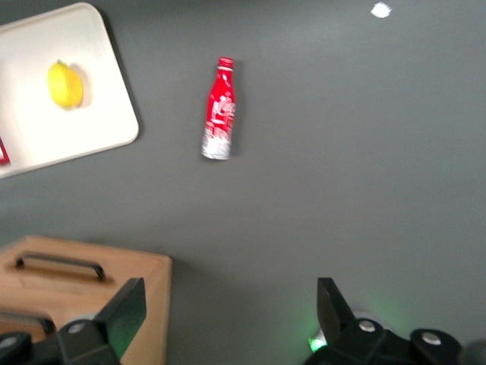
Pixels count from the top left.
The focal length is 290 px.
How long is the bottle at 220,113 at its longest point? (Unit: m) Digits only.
0.186
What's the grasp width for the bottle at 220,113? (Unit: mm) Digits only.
51
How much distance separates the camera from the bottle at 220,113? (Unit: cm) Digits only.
54.3
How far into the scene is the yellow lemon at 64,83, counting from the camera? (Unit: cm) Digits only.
51.9
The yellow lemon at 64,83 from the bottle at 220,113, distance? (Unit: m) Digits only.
0.283
